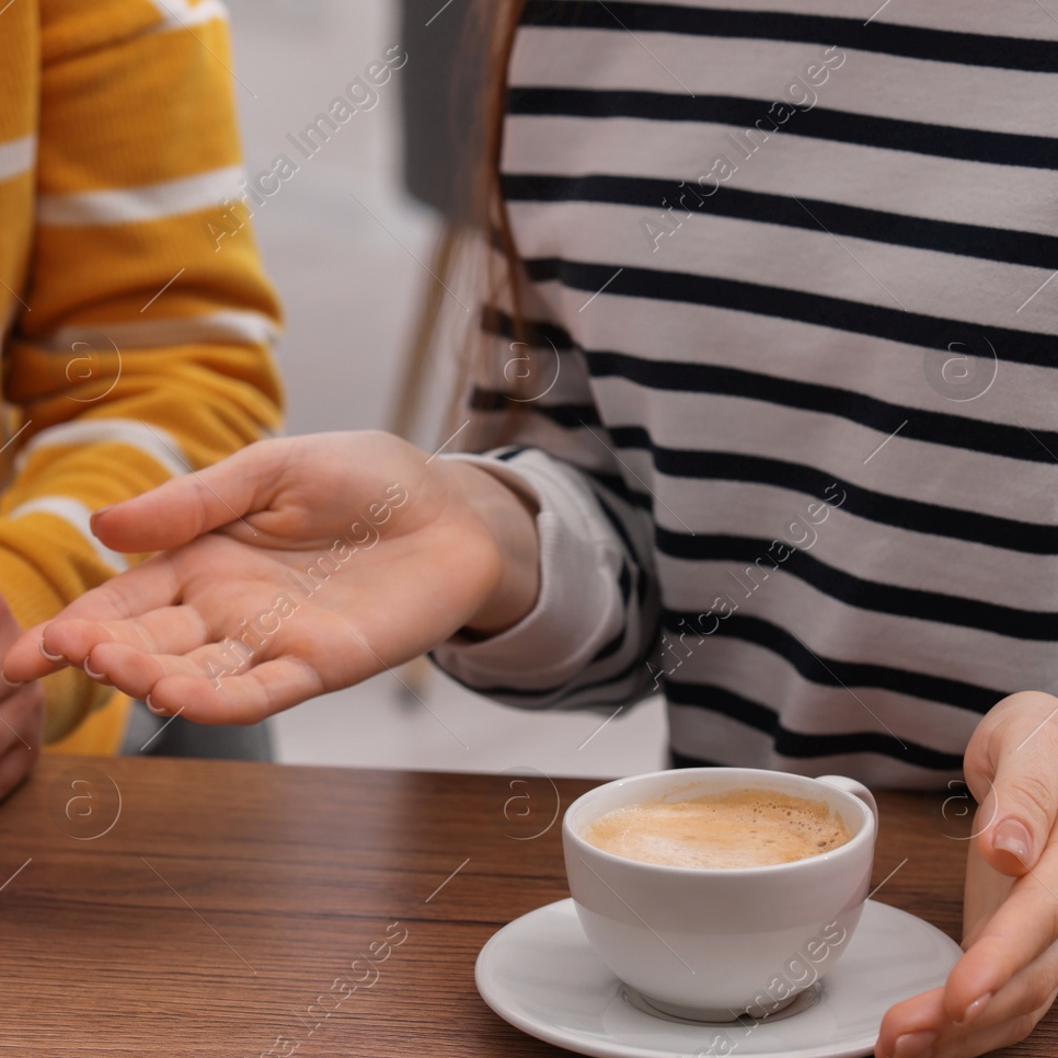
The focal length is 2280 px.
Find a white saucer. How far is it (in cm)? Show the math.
Position in the image: (624, 1034)
Endpoints: (481, 996), (947, 975)
Size in the image = sqrt((947 - 481)^2 + (996 - 975)^2) = 466 px
True size: about 14.6 cm
Distance from the camera = focal length * true size / size in the image = 2280 * 14.6 / 466 = 71.4 cm
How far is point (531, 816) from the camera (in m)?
0.854
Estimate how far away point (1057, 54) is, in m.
0.846
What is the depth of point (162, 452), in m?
1.058
